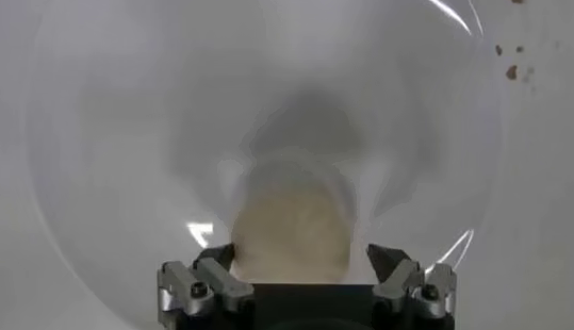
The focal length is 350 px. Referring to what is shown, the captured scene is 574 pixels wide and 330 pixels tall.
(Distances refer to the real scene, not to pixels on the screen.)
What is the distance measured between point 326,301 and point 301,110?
0.138 metres

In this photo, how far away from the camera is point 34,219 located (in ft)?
0.790

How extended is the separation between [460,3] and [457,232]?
0.166 m

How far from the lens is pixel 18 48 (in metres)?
0.237

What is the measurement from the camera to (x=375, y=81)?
0.251 meters

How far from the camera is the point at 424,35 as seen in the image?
0.248 meters

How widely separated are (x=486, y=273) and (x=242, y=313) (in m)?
0.206

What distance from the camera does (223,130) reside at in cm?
24.4

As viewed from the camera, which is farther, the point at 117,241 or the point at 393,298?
the point at 117,241

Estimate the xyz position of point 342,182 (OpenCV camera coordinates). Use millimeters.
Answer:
(40, 13, 252)

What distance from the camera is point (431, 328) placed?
0.446ft

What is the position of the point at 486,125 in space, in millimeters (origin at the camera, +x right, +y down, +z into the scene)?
(144, -29, 251)

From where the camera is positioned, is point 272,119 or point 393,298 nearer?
point 393,298

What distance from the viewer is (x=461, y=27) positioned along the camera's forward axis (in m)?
0.249

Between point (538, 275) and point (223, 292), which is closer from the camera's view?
point (223, 292)

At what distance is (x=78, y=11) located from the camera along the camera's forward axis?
0.763ft

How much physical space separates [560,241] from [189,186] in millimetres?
282

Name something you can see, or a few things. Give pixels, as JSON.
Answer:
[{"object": "baozi", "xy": [291, 232]}]
